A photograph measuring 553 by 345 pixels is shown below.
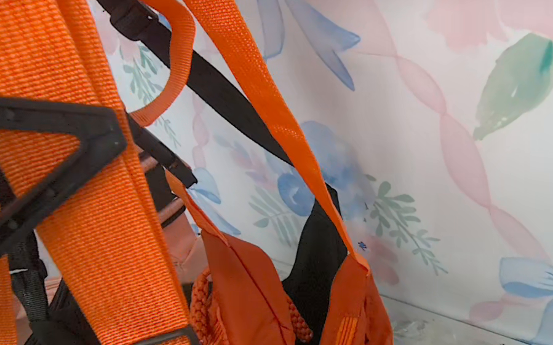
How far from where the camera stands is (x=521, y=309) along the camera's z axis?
0.398 meters

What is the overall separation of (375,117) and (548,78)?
0.160 metres

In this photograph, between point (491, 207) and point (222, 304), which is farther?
point (491, 207)

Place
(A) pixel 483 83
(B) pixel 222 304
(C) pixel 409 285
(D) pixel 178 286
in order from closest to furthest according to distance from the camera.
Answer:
(D) pixel 178 286, (B) pixel 222 304, (A) pixel 483 83, (C) pixel 409 285

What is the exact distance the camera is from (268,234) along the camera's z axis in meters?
0.639

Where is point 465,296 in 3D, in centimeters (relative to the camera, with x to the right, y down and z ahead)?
(22.1, 13.5, 44.2)

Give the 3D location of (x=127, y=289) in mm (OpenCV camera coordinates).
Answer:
(-61, 47, 180)

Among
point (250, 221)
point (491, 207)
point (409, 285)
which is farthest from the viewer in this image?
point (250, 221)

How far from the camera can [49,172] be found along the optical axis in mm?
163

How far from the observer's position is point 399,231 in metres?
0.464

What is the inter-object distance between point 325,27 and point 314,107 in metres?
0.080

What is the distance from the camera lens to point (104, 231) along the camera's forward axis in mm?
176

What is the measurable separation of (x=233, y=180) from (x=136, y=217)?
45.0 centimetres

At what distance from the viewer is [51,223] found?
0.174m

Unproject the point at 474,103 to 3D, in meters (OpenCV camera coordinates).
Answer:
(0.169, -0.054, 0.343)

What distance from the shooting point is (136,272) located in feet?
0.588

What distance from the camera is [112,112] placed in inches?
6.69

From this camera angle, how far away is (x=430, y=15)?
0.339 meters

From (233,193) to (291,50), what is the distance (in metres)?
0.256

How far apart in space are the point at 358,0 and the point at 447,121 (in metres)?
0.124

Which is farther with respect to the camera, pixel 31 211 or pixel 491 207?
pixel 491 207

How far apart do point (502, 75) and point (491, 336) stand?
27.5 centimetres

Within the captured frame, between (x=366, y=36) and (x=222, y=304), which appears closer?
(x=222, y=304)
